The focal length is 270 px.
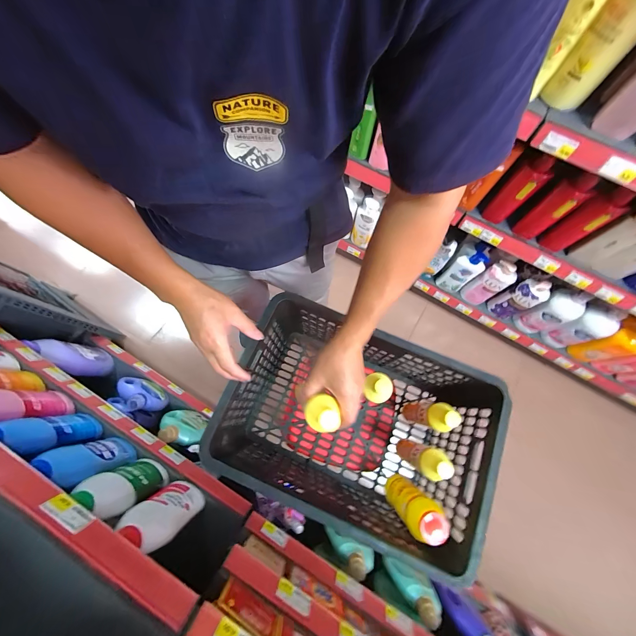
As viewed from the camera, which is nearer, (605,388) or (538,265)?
(538,265)

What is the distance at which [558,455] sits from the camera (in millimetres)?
1598

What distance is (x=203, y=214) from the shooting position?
32.2 centimetres

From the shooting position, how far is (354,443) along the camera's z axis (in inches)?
27.81

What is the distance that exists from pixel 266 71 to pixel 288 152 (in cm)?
8.3

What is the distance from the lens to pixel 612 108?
51.3 cm

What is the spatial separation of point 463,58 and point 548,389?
202.3 centimetres

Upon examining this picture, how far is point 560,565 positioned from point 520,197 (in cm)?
204.1

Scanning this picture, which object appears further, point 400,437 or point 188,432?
point 188,432

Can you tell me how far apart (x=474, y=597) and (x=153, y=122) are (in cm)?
137.6

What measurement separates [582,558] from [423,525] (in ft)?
6.17

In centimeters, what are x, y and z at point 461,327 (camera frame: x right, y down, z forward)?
(79.1, 5.3, 150.4)

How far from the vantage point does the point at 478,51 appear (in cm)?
17.1

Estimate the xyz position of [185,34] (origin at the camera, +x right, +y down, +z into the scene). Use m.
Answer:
(-0.078, -0.167, 0.161)

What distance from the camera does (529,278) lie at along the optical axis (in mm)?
1018

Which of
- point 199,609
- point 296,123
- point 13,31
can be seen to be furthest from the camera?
point 199,609

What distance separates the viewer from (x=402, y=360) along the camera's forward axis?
62.3cm

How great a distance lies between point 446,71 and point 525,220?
78.6cm

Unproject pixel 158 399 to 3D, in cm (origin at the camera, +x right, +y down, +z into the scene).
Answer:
(-53.9, 27.3, 92.1)

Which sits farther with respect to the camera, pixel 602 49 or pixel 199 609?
pixel 602 49

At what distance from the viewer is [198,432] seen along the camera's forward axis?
0.84 metres

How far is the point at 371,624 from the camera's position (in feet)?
1.73

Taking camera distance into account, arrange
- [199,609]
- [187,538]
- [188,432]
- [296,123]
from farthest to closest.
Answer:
[188,432]
[187,538]
[199,609]
[296,123]
